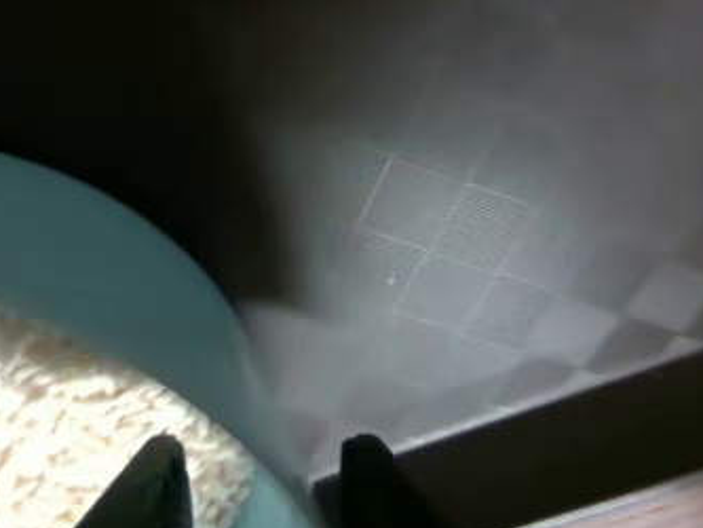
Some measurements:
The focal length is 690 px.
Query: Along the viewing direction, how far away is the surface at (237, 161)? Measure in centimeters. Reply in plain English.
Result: Seen from the camera, the surface at (237, 161) lies at a depth of 9.6 cm.
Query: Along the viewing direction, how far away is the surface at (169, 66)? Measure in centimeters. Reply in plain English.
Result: Seen from the camera, the surface at (169, 66) lies at a depth of 8.8 cm.
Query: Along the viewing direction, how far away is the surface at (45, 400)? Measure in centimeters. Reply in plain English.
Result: Seen from the camera, the surface at (45, 400) lies at a depth of 10.2 cm.
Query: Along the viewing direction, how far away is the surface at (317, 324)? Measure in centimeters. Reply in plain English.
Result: Seen from the camera, the surface at (317, 324) lies at a depth of 11.3 cm.
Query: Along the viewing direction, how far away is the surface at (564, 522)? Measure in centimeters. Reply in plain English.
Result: Seen from the camera, the surface at (564, 522) lies at a depth of 12.6 cm.
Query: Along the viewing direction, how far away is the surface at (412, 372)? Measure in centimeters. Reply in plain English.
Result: Seen from the camera, the surface at (412, 372) lies at a depth of 12.1 cm.
